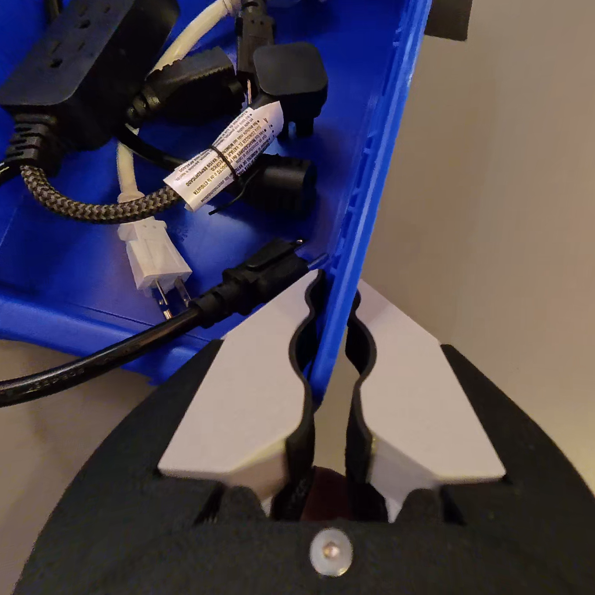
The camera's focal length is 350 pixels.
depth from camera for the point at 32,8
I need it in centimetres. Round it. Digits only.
20
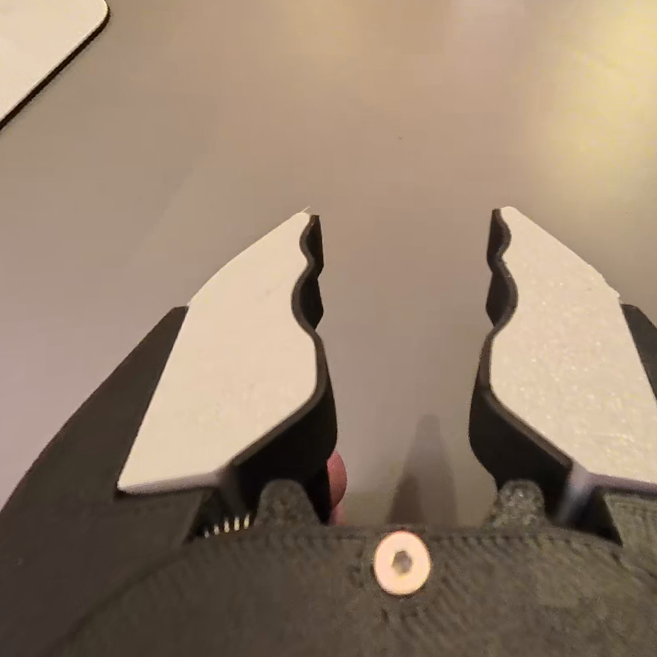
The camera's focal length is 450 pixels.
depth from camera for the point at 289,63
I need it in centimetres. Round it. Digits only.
26
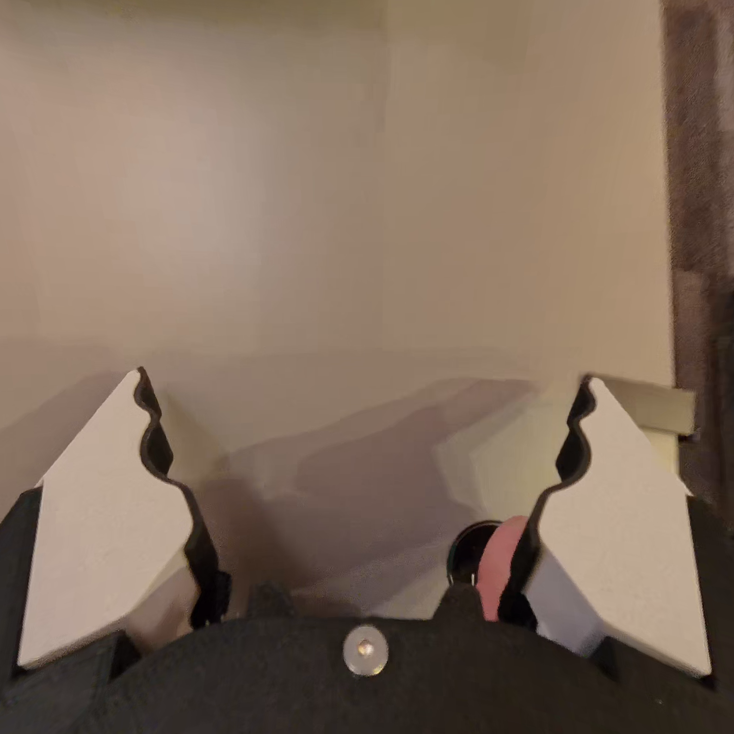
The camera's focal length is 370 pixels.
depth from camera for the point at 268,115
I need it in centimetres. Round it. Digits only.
17
